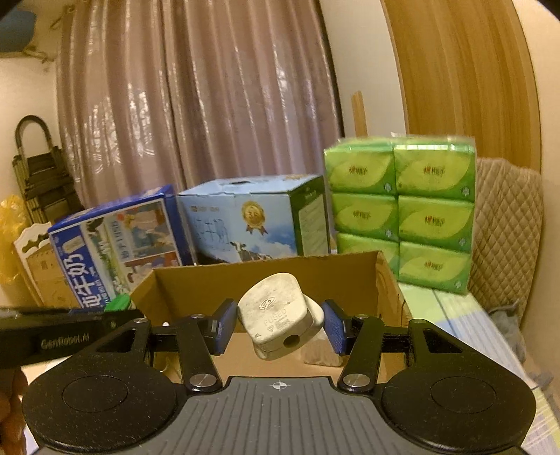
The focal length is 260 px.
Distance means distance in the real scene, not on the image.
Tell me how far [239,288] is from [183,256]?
17.4cm

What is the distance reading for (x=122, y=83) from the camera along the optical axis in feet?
3.775

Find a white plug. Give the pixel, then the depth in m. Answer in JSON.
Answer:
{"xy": [278, 314], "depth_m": 0.124}

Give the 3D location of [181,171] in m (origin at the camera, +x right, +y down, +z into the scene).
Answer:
(-0.548, -0.391, 1.341)

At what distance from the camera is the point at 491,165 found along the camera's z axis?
1.472 feet

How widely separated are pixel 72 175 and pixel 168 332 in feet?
6.816

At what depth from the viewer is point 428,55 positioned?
40.1 cm

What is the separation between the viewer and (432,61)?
0.405m

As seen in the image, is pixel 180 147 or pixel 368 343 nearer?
pixel 368 343

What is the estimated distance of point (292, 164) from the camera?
1.287 meters

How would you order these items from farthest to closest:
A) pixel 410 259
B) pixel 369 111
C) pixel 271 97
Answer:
pixel 271 97, pixel 369 111, pixel 410 259

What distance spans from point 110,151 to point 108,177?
0.559ft

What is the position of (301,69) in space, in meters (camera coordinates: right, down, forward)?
(0.107, -0.884, 1.130)

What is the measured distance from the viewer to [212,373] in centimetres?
6.0

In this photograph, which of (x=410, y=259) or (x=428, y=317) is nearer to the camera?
(x=428, y=317)

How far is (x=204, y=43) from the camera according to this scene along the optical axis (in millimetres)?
1075

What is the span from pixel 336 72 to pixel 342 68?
0.141 meters

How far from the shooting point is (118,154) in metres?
1.328
